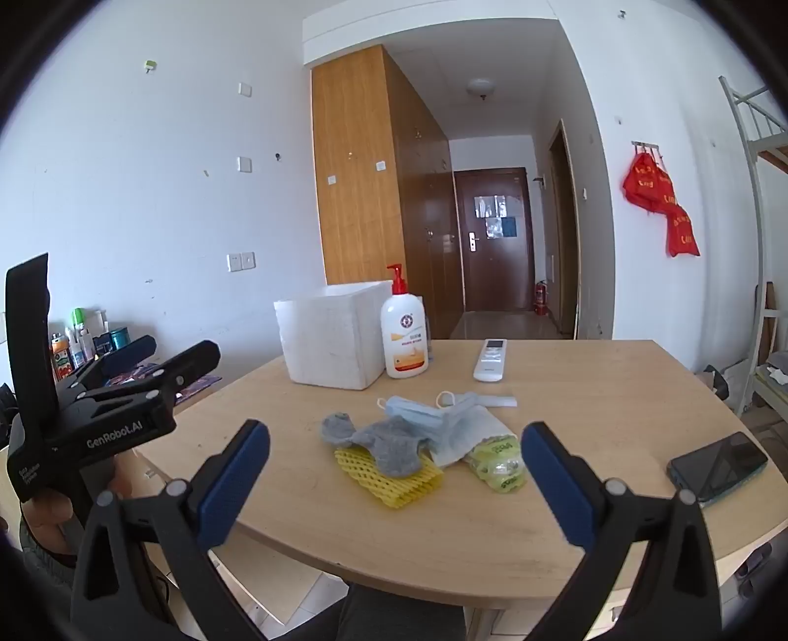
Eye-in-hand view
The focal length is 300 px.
Given that the white remote at (491, 361) won't move, must the white foam box at (329, 330) go left or right to reach it?
A) left B) right
Answer:
B) right
Does the white foam box at (329, 330) come in wider than 0.4 metres?
A) Yes B) No
Answer:
B) No
